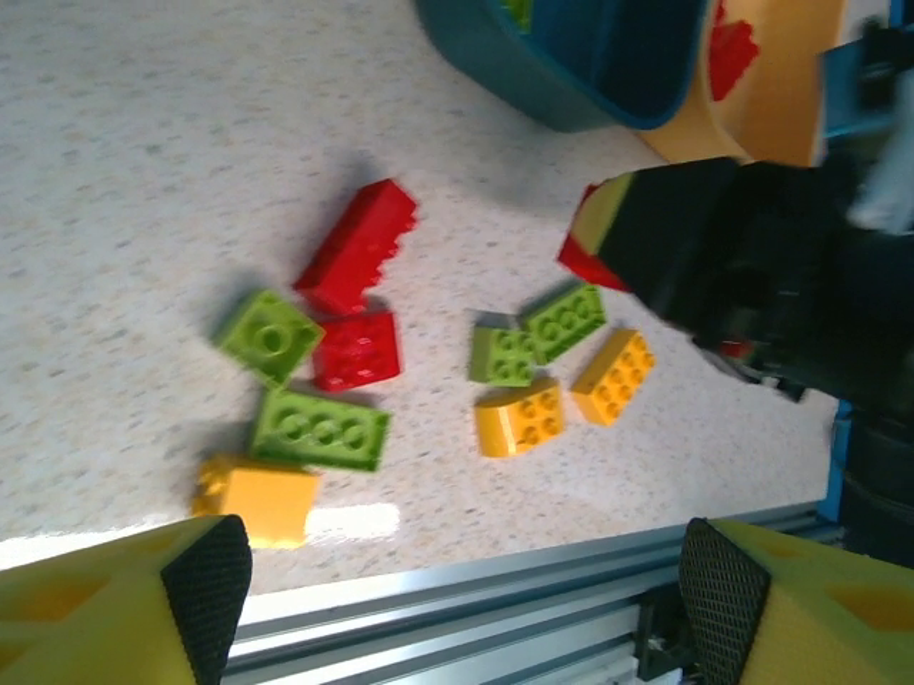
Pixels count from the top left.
Counting only the direction the gripper points, the dark teal bin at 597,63 is ahead of the jaw tips by 33.4 cm.
In the end effector frame, the vertical misalignment between the approach axis and the dark teal bin is 7.1 cm up.
The left-right offset of the dark teal bin with respect to the end effector is 8.3 cm right.
Along the tool axis, the light green lego at 563,321 sits beyond the tool tip by 25.5 cm.
The TCP must translate sideways to align with the red lego at 357,356, by 5.0 cm left.
Relative to the jaws, the side-to-side position of the green brick at 267,336 is 8.4 cm left.
The gripper's remaining advance to be level with the green brick at 267,336 is 14.1 cm.
The camera sees the red lego at 357,356 at a depth of 25.8 cm.
